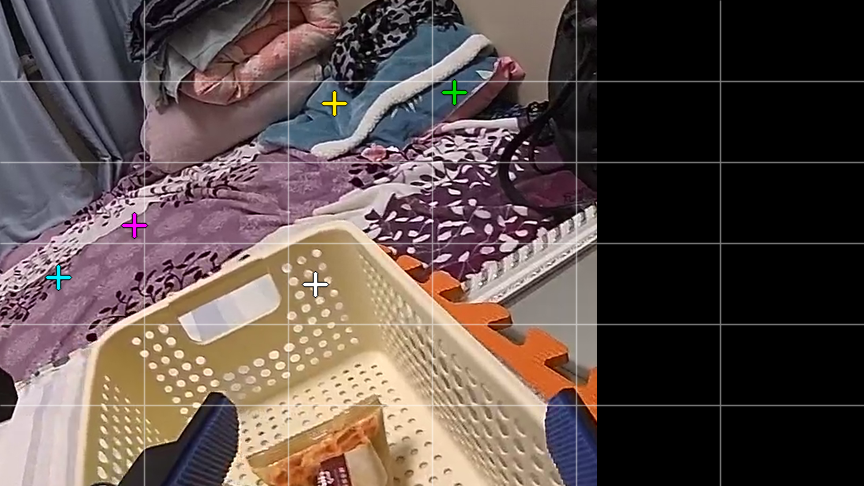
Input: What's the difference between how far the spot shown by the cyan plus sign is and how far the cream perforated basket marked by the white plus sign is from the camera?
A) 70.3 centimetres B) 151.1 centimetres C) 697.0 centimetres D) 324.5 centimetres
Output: A
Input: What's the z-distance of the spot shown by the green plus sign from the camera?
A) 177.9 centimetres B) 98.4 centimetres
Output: B
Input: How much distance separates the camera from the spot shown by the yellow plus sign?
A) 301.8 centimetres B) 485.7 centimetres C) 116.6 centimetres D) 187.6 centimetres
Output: C
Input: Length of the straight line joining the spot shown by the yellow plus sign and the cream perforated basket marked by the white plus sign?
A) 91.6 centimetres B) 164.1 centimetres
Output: A
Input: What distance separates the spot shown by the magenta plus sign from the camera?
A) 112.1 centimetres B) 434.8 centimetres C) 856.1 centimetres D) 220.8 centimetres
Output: A
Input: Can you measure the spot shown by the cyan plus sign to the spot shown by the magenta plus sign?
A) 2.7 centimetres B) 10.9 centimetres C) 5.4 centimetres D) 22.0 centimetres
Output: D
